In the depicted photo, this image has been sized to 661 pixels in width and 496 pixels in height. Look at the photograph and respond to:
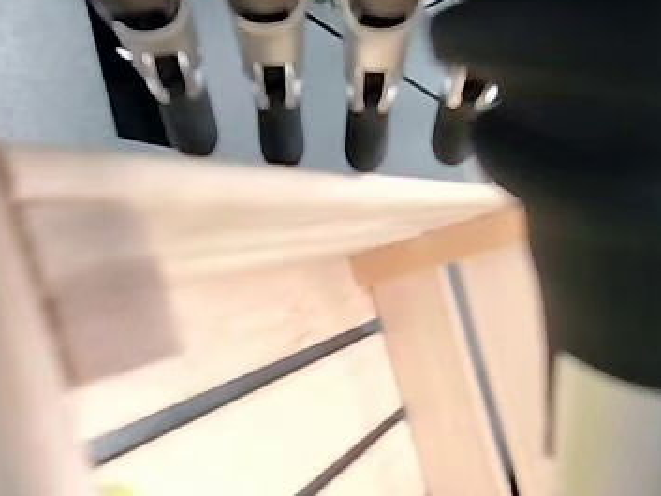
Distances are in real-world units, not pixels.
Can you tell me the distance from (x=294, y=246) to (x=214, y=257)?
0.05 m

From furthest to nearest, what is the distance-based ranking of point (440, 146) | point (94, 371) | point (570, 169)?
point (440, 146), point (94, 371), point (570, 169)

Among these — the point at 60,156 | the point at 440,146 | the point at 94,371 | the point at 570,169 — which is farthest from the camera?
the point at 440,146

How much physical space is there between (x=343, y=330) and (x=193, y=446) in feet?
0.46

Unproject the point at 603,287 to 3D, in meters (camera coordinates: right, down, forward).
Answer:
(0.030, 0.004, 0.064)

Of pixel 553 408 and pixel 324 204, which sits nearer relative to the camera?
pixel 553 408

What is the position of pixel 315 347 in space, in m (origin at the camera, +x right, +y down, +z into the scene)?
(-0.009, 0.057, 0.334)

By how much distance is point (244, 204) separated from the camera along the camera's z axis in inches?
5.20

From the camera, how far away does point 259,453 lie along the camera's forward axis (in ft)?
0.89

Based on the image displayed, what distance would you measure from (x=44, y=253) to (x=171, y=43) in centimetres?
6.8

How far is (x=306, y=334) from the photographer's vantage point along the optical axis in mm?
332

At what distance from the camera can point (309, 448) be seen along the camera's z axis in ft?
0.99

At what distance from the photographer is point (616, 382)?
0.07m

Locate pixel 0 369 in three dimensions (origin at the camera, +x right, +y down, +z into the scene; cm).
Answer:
(-3.8, 1.4, 6.9)

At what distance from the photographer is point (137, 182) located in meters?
0.10

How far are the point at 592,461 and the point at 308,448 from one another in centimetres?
24.4

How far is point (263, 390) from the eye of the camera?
0.29 meters

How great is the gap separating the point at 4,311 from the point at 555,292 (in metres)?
0.07

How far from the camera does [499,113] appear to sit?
0.233 feet

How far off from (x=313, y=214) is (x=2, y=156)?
0.11 metres

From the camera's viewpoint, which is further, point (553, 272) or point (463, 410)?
point (463, 410)

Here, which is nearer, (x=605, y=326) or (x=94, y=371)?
(x=605, y=326)

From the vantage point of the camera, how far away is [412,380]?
15.56 inches
